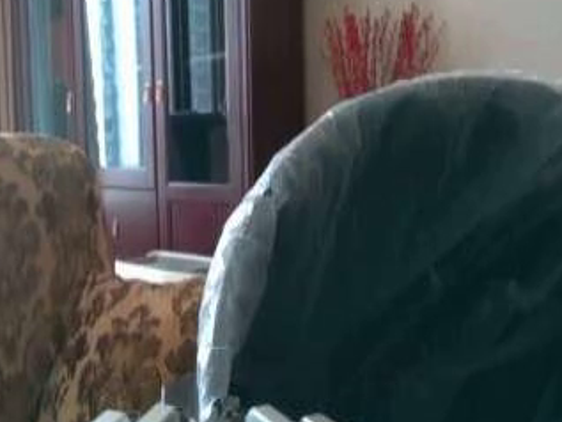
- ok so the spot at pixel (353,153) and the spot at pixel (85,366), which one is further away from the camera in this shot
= spot at pixel (85,366)
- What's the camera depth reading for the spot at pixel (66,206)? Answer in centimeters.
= 115.9
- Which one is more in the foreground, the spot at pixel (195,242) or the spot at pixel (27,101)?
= spot at pixel (195,242)
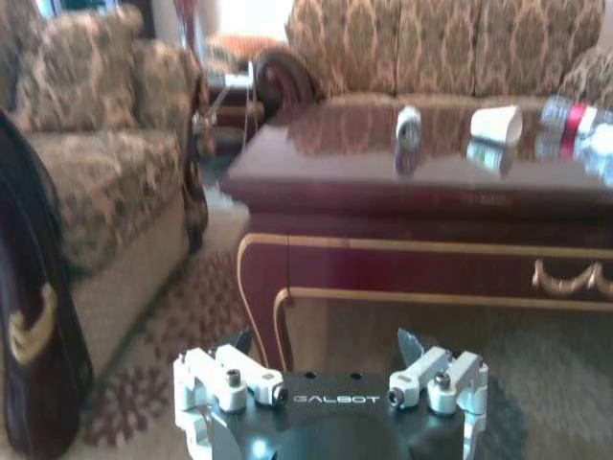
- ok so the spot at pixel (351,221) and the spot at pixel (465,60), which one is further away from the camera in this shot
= spot at pixel (465,60)
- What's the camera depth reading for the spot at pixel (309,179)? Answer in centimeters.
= 57.4
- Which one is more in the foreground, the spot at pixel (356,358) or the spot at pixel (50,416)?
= spot at pixel (50,416)
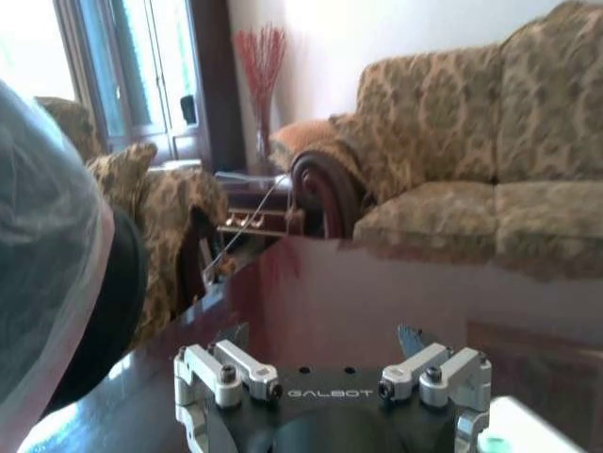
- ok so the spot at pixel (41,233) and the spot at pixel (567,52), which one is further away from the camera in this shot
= spot at pixel (567,52)
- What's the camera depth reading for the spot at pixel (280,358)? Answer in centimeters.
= 51.8
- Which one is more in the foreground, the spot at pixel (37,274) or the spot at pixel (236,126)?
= spot at pixel (37,274)
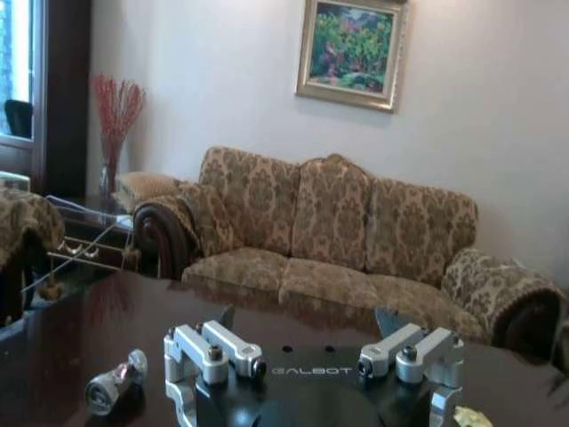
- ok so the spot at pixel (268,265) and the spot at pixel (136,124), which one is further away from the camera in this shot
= spot at pixel (136,124)
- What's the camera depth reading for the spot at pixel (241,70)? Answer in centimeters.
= 244.2
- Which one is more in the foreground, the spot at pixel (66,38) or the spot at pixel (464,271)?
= spot at pixel (464,271)
